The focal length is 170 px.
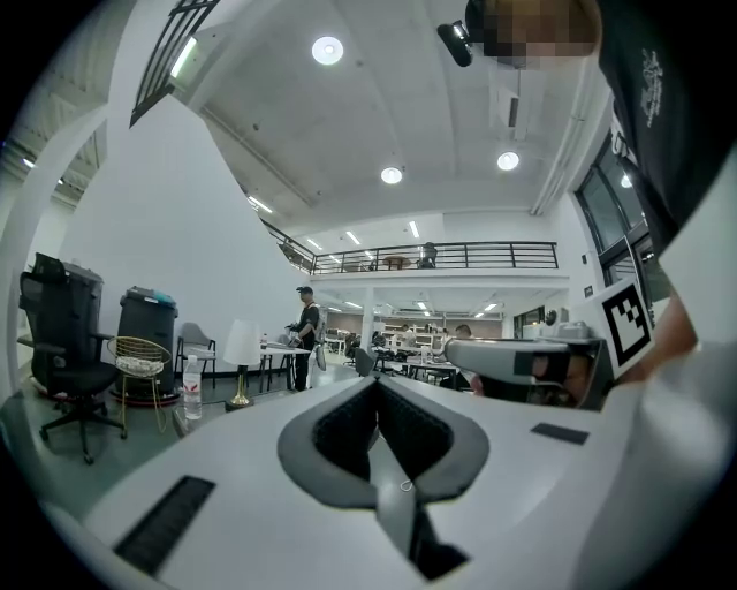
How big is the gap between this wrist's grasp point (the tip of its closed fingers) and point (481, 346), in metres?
0.089

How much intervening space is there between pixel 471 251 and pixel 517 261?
1.305 meters

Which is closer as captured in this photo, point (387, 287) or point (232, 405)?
point (232, 405)

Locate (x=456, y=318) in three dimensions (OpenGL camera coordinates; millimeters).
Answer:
(4220, -1187, -8066)

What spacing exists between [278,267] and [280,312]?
900 millimetres

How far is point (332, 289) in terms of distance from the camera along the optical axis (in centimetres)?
578.3

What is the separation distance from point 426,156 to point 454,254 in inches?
118.48

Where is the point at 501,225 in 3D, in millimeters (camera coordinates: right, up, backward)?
(3998, 2133, -4412)

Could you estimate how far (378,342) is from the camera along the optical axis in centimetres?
484.9

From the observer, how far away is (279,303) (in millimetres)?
3246

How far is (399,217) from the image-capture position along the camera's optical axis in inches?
221.79

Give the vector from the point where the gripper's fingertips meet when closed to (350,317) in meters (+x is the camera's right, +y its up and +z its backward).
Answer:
(-0.955, -1.004, -7.849)

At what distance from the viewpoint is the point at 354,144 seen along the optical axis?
161.36 inches

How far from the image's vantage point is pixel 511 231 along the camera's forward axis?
4.255m

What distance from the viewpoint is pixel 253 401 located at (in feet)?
2.044

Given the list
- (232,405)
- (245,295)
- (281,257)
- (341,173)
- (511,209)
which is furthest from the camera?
(341,173)

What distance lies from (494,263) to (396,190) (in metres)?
3.891

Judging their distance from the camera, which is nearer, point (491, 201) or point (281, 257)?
point (281, 257)

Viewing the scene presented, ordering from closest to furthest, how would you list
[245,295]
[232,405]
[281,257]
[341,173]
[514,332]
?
[232,405], [245,295], [281,257], [341,173], [514,332]

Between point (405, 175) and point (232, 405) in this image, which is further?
point (405, 175)

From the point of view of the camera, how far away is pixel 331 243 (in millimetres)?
8691

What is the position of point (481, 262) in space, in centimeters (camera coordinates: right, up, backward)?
(297.6, 87.5, -418.9)

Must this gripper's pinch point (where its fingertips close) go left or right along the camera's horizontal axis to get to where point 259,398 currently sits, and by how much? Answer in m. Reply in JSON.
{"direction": "left", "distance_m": 0.566}

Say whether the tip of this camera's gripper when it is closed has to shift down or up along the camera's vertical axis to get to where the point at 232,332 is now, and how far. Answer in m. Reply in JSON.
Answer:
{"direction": "down", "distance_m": 0.099}

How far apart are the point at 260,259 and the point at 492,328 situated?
9957 millimetres

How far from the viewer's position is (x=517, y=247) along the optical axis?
13.036ft

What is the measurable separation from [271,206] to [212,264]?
6.325 meters
